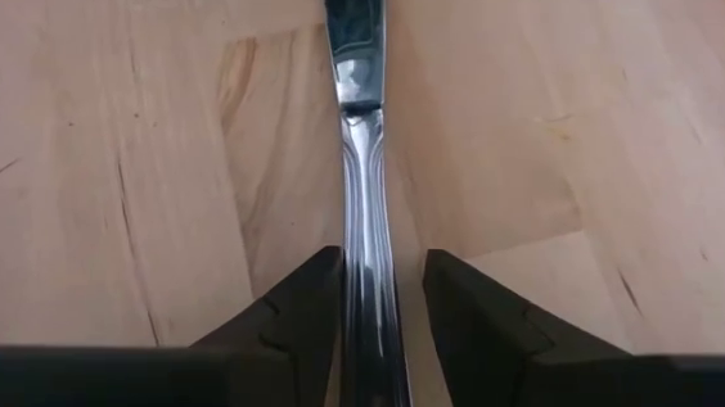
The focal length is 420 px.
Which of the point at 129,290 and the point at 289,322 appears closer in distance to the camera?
the point at 289,322

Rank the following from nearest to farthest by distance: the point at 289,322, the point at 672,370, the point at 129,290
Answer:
the point at 672,370 < the point at 289,322 < the point at 129,290

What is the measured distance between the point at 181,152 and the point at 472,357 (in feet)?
0.255

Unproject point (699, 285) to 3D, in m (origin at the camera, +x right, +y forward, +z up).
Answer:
(0.079, 0.100, -0.019)

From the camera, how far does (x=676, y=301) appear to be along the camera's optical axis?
3.90 inches

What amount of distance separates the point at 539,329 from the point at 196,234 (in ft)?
0.246

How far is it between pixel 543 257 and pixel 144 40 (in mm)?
108

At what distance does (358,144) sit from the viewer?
101 mm

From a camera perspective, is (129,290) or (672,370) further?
(129,290)

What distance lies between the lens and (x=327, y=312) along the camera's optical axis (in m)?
0.081

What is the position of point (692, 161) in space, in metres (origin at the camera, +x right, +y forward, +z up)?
(0.081, 0.105, 0.011)

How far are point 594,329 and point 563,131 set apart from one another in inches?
1.84

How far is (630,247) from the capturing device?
0.100 m

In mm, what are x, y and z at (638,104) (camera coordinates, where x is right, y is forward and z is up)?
(69, 106, 25)

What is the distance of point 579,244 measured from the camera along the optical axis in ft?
0.322

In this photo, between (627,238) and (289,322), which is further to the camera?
(627,238)

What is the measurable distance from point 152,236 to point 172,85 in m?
0.037

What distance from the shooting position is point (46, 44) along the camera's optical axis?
9.6 centimetres

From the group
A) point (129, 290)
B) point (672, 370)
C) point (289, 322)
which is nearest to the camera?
point (672, 370)

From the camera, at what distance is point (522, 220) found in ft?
0.321

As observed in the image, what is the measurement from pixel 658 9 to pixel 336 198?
0.323ft

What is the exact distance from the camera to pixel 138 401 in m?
0.034

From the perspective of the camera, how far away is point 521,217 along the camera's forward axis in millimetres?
98
